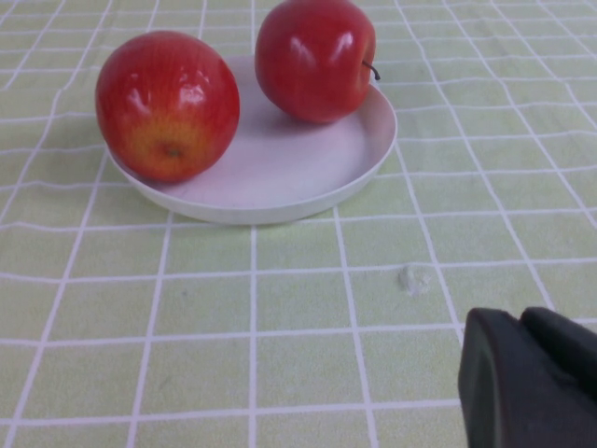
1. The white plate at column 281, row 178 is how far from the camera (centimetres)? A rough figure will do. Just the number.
35
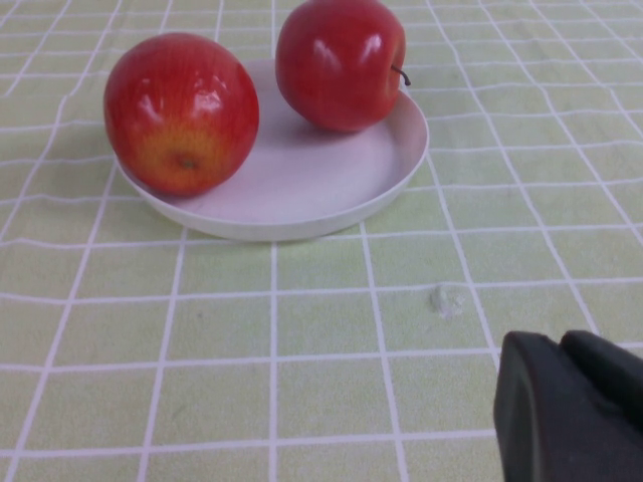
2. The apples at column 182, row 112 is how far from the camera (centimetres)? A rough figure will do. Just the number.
30
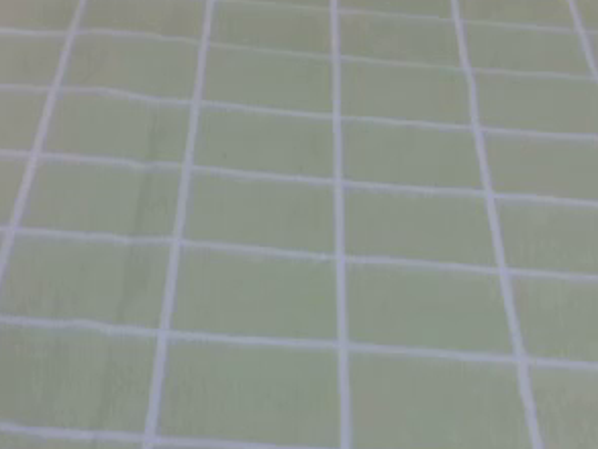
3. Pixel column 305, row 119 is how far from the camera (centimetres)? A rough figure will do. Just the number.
44
